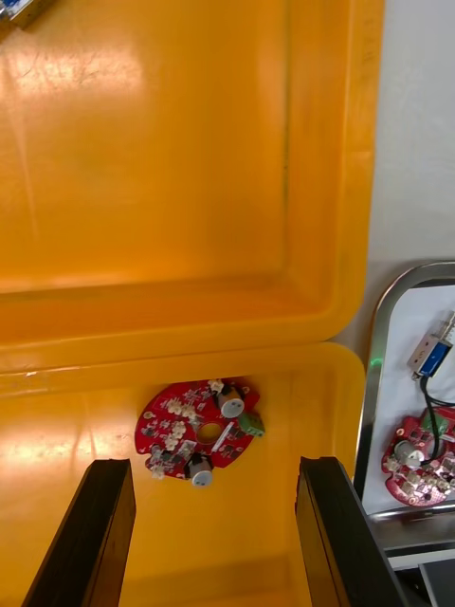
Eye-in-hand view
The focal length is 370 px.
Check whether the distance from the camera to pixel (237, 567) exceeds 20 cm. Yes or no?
yes
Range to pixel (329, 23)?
about 16.4 cm
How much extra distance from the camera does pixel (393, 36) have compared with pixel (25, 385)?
about 3.4 cm
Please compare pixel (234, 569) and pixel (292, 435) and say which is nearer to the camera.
pixel (292, 435)
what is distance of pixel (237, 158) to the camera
about 22.2 cm
